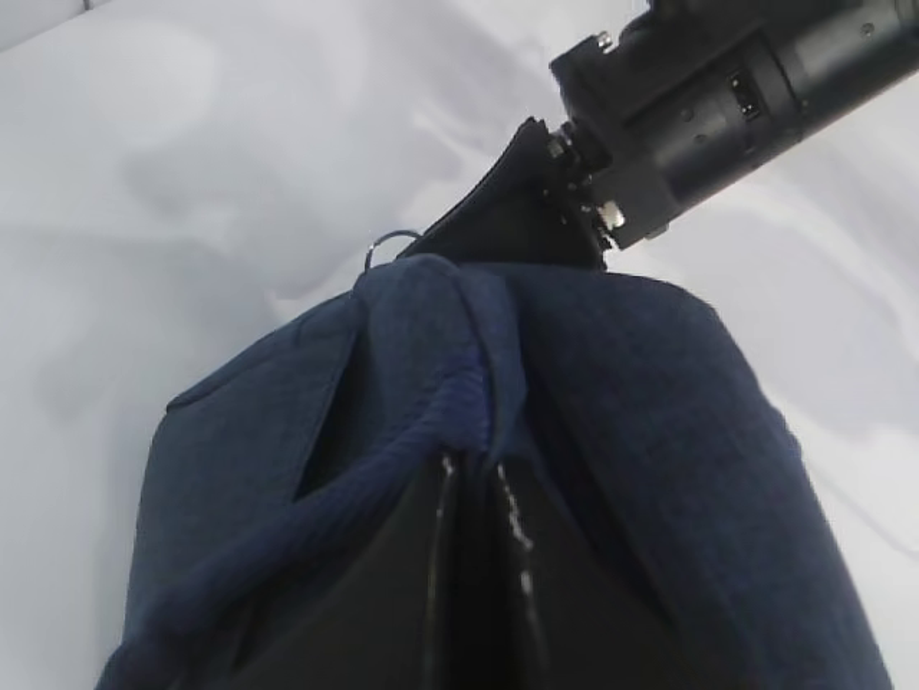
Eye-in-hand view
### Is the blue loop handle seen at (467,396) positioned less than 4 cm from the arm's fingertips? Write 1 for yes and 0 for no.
1

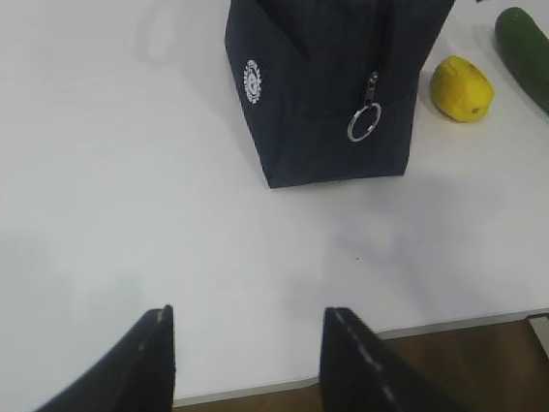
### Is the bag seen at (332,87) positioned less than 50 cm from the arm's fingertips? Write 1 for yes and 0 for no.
1

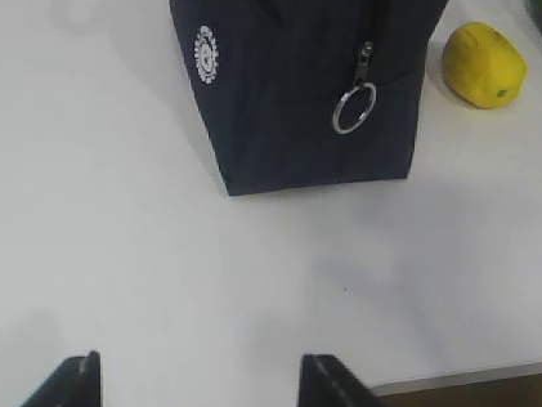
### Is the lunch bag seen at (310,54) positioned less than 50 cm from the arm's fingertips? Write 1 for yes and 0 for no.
1

